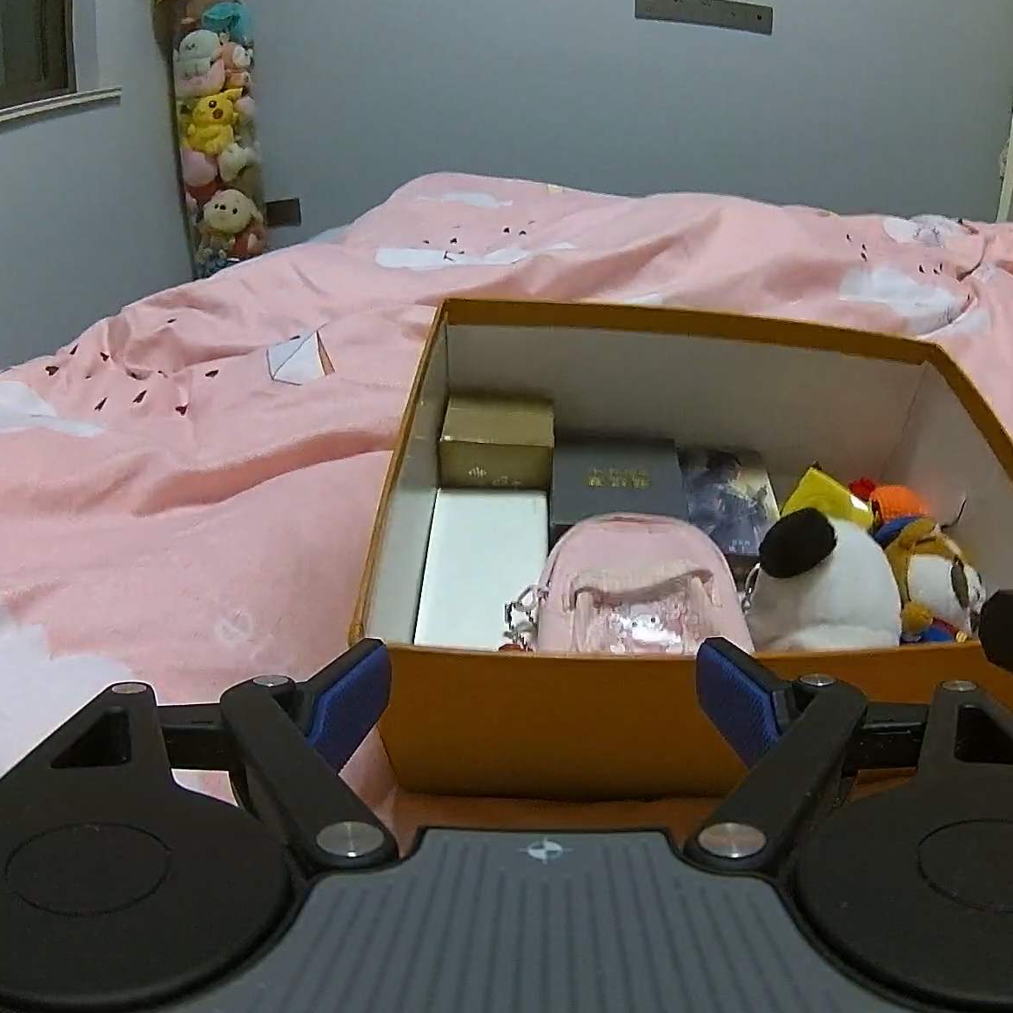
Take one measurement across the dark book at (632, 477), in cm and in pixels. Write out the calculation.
Real span ≈ 7.6 cm
Endpoints: (550, 491), (681, 470)
Apparent span = √((681 − 550)² + (491 − 470)²) = 133 px
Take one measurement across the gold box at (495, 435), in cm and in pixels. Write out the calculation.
Real span ≈ 5.1 cm
Endpoints: (494, 489), (496, 398)
Apparent span = √((496 − 494)² + (489 − 398)²) = 91 px
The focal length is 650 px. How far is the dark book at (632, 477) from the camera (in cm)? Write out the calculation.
Distance = focal length × real span / apparent span = 650 × 7.6 / 133 = 37.1 cm
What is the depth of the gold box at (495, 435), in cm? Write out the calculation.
Distance = focal length × real span / apparent span = 650 × 5.1 / 91 = 36.4 cm
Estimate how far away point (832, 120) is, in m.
1.640
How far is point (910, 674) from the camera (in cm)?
18.9
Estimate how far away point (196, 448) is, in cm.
33.7
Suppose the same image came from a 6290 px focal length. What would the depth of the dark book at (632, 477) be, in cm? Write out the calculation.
Distance = focal length × real span / apparent span = 6290 × 7.6 / 133 = 359.4 cm
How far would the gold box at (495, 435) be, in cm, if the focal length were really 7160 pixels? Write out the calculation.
Distance = focal length × real span / apparent span = 7160 × 5.1 / 91 = 401.3 cm
